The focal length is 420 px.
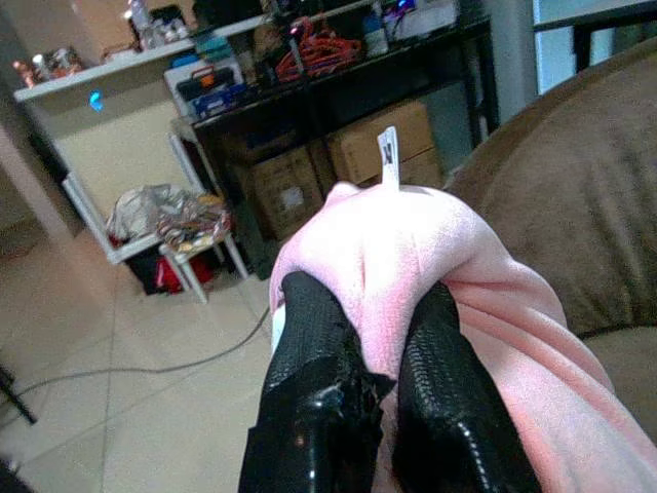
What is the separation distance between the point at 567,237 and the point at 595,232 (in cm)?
3.6

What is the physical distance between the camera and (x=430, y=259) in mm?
77

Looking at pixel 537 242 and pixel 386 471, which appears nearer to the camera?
pixel 386 471

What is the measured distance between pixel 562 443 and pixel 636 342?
0.568m

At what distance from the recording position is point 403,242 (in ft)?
0.246

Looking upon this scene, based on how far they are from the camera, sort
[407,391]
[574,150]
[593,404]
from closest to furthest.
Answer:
[407,391], [593,404], [574,150]

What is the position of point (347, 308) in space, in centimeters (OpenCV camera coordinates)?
(0.3, 1.1, 7.0)

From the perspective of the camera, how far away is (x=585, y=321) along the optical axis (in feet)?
1.851

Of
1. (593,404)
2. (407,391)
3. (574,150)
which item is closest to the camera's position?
(407,391)

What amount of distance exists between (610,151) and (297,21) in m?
1.270

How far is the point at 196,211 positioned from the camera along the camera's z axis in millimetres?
1639

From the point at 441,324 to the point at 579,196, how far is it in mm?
543

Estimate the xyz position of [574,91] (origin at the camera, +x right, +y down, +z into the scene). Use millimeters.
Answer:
(319, -198, 542)

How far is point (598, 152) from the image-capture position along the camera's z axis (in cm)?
51.5

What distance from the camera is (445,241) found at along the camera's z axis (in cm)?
8.1

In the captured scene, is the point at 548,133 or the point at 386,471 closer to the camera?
the point at 386,471

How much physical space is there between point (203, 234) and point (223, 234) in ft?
0.247

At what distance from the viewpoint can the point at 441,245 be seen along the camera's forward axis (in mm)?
80

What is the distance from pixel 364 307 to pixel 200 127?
62.39 inches

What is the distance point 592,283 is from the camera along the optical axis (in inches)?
21.51

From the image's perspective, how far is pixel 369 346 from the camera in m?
0.065

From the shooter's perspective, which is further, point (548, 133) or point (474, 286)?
point (548, 133)

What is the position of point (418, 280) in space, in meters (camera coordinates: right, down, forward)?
(0.015, 0.007, 0.073)
